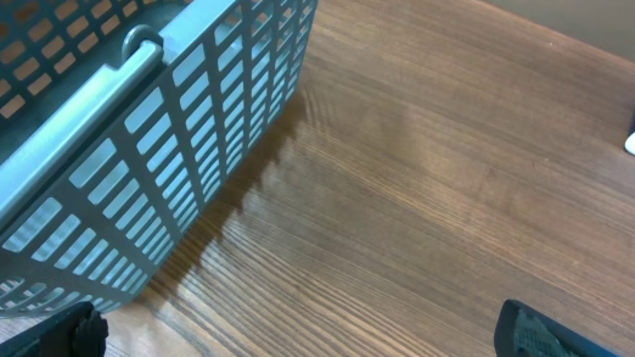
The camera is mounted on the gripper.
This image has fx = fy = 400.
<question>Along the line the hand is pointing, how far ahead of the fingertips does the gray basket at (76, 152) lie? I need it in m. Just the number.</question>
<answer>0.065</answer>
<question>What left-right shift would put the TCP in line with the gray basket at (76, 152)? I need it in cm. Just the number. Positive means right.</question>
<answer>-8.2</answer>
